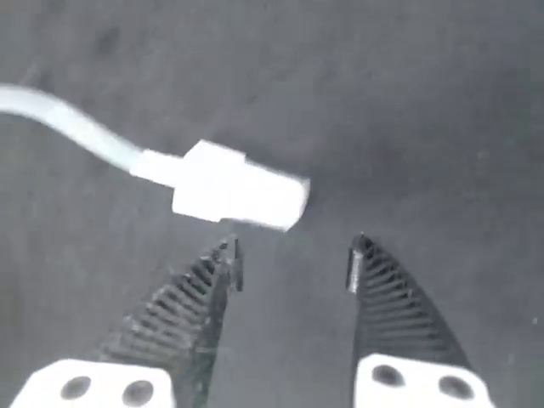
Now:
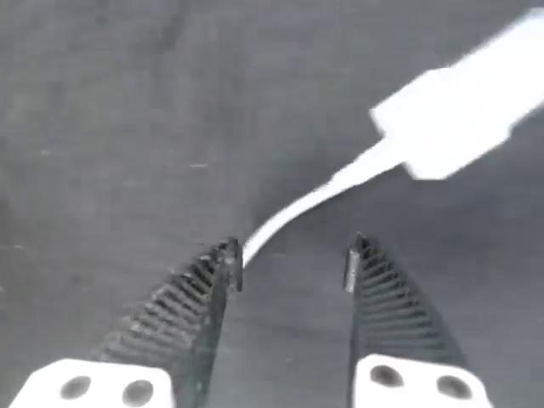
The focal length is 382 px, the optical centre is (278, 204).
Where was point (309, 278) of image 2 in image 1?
hidden
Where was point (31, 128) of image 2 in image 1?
out of view
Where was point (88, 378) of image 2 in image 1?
on the gripper
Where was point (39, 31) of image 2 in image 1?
out of view
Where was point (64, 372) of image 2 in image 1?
on the gripper
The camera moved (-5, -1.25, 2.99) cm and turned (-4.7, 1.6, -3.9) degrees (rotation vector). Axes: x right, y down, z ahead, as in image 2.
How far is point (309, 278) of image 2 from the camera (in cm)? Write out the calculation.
Match in image 1: hidden, so can't triangulate
Estimated depth ≈ 13.5 cm
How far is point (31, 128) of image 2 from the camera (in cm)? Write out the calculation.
Match in image 1: out of view, so can't triangulate
Estimated depth ≈ 11.8 cm
